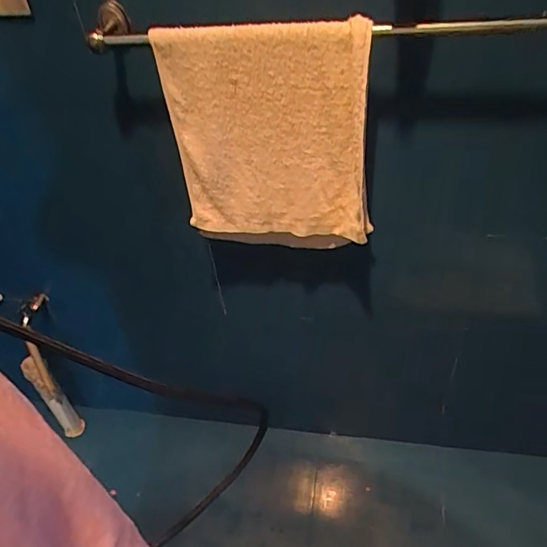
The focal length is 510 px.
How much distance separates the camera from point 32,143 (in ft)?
3.665

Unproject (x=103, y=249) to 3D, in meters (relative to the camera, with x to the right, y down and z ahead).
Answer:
(-0.405, -0.058, 1.219)

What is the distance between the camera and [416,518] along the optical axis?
1258mm

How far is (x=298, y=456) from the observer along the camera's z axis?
1396mm

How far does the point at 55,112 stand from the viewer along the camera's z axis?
1.053 meters

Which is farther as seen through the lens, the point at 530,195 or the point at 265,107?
the point at 530,195

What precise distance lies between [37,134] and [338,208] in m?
0.693

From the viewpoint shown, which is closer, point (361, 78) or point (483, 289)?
point (361, 78)

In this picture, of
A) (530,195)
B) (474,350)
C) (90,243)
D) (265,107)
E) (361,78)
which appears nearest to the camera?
(361,78)

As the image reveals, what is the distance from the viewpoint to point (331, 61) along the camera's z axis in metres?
0.674

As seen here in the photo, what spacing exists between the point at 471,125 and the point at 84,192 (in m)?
0.807

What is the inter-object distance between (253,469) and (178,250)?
0.639 metres

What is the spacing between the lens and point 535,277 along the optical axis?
127.0 cm

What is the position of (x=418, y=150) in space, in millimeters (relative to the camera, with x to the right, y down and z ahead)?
(270, -228, 962)

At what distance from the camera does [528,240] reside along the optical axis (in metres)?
1.177

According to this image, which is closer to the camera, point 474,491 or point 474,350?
point 474,491

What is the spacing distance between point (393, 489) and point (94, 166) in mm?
1076

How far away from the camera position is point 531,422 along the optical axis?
59.24 inches

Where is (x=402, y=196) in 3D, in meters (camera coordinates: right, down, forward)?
(0.283, -0.168, 1.133)

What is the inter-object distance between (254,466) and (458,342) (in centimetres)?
66.8

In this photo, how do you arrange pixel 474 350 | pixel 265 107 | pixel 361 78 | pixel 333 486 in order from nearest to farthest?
pixel 361 78, pixel 265 107, pixel 333 486, pixel 474 350

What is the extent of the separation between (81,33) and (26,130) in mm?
309

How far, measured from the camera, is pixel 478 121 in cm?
82.5
